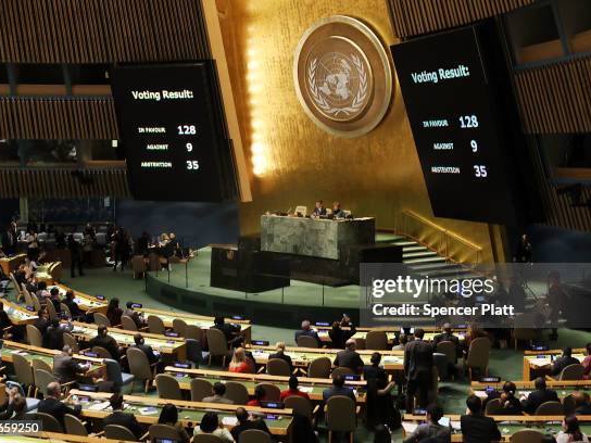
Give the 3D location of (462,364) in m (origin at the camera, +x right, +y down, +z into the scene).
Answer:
(2.89, 2.47, 15.84)

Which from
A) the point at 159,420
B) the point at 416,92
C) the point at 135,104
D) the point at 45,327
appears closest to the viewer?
the point at 159,420

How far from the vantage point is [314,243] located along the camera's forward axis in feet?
71.1

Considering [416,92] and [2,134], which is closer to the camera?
[416,92]

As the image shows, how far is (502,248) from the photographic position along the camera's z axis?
851 inches

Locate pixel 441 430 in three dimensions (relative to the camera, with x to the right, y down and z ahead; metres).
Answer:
(1.52, 2.18, 9.52)

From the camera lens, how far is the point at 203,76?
22.1 metres

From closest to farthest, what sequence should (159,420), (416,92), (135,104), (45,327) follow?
1. (159,420)
2. (45,327)
3. (416,92)
4. (135,104)

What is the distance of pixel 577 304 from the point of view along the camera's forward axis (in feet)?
60.6

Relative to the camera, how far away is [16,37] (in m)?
23.3

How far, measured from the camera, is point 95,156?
27967 millimetres

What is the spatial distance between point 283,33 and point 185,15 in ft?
9.15

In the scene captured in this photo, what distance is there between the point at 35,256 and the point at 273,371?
14.5 meters

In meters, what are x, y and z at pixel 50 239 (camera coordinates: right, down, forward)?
(-7.52, 0.55, 28.13)

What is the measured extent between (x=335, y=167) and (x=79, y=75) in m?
7.89

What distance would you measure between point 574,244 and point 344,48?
7424mm

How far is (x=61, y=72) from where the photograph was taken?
89.4 feet

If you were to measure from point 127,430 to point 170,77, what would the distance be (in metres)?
13.5

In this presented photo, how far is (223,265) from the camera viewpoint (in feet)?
69.9

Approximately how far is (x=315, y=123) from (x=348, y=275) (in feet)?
16.4

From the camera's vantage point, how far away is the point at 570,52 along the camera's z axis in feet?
53.5

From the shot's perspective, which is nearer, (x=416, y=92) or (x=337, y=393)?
(x=337, y=393)

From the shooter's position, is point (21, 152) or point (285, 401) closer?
point (285, 401)
